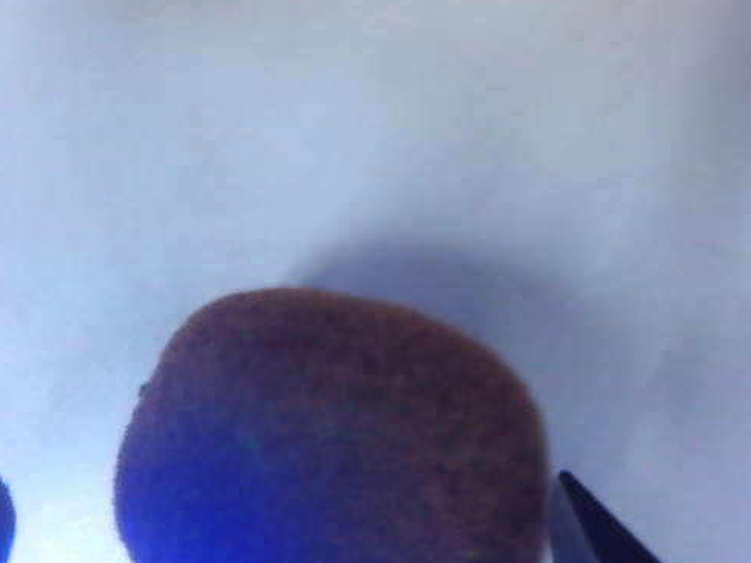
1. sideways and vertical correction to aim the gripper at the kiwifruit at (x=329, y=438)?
0.6 cm right, 0.3 cm up
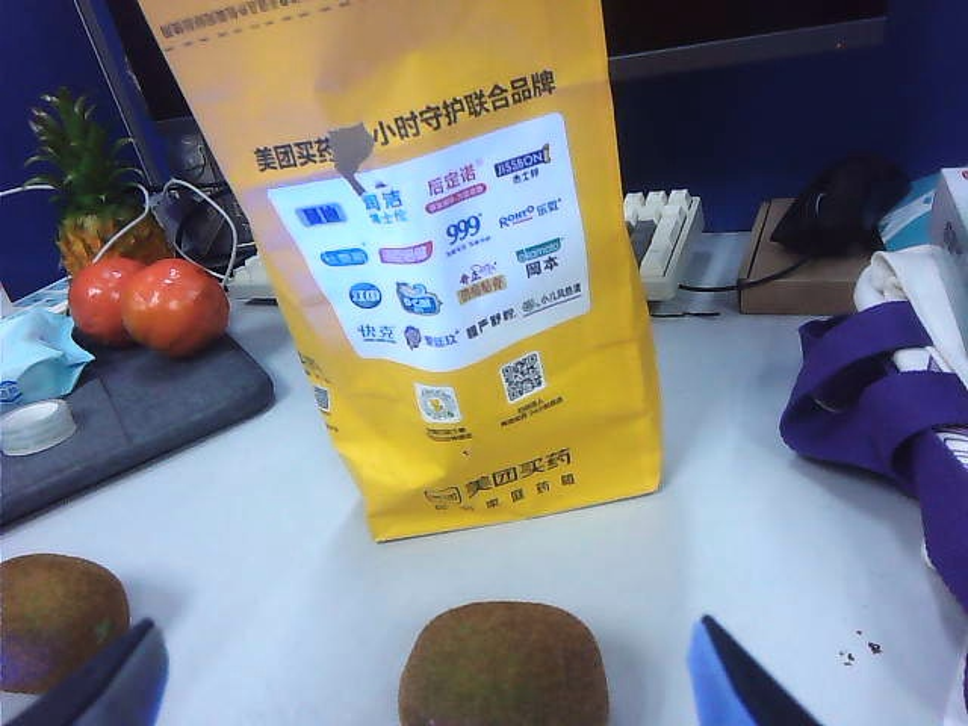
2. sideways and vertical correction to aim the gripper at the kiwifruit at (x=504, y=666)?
1.1 cm right, 12.3 cm down
